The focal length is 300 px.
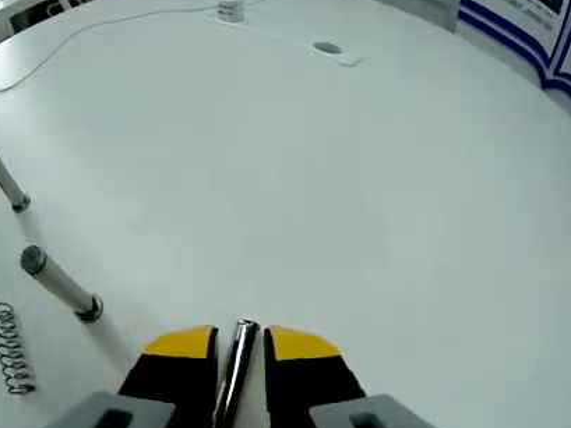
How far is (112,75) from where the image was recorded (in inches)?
10.12

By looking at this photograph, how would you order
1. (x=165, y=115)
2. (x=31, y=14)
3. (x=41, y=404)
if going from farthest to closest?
(x=31, y=14) > (x=165, y=115) > (x=41, y=404)

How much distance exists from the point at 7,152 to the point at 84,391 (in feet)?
0.735

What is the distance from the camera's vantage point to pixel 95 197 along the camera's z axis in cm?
16.5

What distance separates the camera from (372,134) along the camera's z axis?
0.799 ft

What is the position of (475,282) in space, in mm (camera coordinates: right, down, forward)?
(131, 49, 168)

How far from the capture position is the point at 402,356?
0.136m

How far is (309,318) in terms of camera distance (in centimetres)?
14.3

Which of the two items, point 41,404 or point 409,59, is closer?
point 41,404

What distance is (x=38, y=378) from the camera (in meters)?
0.093

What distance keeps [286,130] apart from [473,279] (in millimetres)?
181

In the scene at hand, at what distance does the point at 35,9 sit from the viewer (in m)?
1.175

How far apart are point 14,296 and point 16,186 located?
7.7cm

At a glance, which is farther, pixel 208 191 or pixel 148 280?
pixel 208 191

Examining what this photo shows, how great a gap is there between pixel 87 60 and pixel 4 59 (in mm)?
266

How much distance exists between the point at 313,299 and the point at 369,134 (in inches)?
6.14

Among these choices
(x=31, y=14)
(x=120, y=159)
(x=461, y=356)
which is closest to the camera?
(x=461, y=356)

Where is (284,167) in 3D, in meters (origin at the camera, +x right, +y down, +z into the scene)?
(-0.001, -0.032, 0.203)

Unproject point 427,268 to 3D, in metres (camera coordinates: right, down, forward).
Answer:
(0.091, 0.035, 0.170)

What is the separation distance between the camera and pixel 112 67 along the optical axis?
0.883 feet

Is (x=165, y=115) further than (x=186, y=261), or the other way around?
(x=165, y=115)

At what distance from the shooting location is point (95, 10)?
1.437 feet

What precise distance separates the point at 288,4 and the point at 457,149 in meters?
0.460
